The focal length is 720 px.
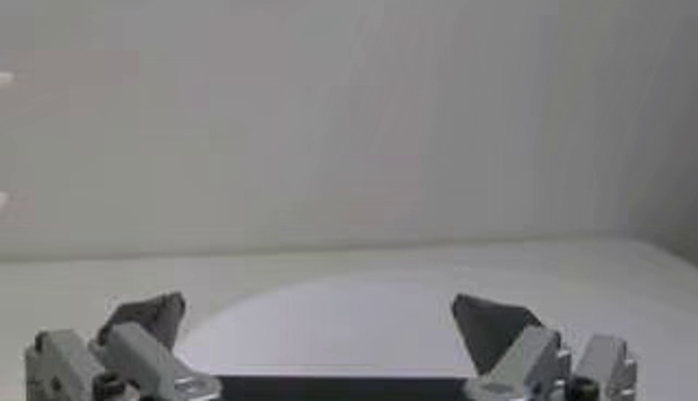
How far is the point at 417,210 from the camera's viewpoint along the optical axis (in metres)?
0.698

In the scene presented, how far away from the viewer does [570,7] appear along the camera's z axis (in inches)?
26.27

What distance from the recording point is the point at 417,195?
69.4cm

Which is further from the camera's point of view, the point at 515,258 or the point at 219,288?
the point at 515,258

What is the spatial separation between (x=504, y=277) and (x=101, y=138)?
0.379 meters

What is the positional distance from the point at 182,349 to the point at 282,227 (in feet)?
0.934

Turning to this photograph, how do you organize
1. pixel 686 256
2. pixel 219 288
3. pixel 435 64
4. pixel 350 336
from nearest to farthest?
pixel 350 336 < pixel 219 288 < pixel 435 64 < pixel 686 256

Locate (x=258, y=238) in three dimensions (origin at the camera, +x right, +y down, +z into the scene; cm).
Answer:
(-8.8, 3.6, 68.6)

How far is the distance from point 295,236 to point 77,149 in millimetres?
222

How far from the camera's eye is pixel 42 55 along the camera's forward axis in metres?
0.628

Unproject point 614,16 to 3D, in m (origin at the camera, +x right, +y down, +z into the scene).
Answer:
(0.245, -0.172, 0.674)

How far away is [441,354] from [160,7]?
390 millimetres

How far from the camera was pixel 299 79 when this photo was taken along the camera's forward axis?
65.4 cm

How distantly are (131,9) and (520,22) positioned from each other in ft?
1.175

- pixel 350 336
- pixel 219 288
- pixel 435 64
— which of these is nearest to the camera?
pixel 350 336

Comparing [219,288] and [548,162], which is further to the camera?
[548,162]

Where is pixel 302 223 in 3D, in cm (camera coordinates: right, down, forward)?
(-4.6, 2.1, 68.7)

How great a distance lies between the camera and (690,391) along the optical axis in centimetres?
41.3

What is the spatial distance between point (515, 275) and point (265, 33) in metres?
0.304

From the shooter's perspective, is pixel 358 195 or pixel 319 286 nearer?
pixel 319 286

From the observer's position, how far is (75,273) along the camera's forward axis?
2.083 ft

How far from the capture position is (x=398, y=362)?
0.457 meters

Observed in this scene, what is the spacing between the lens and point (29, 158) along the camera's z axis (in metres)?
0.645
